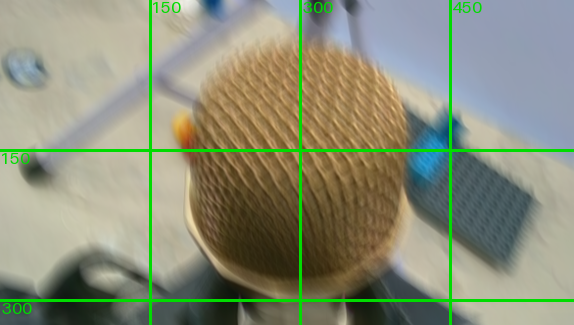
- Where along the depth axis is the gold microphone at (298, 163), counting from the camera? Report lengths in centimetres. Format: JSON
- {"value_cm": 7.7}
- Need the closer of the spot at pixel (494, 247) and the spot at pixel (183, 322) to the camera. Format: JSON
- {"value": "spot at pixel (183, 322)"}
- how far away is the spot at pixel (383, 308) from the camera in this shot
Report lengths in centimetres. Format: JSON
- {"value_cm": 8.2}
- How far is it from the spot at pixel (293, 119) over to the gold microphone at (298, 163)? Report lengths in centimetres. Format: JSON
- {"value_cm": 0.9}
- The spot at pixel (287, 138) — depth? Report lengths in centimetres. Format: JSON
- {"value_cm": 7.9}
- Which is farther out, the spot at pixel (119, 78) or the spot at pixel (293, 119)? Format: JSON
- {"value": "spot at pixel (119, 78)"}
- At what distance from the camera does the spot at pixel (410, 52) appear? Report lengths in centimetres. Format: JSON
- {"value_cm": 64.0}
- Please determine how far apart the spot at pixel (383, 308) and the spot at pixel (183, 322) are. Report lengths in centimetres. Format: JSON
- {"value_cm": 3.8}
